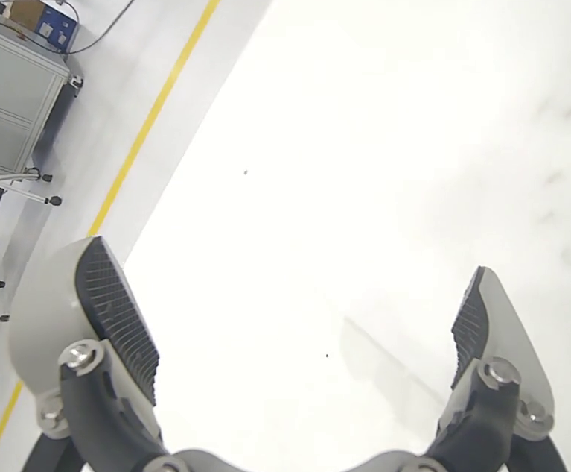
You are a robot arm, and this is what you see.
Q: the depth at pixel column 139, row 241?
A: 38.9 cm from the camera.
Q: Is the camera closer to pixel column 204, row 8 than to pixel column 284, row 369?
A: No.
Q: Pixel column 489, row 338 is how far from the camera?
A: Around 9.2 cm.
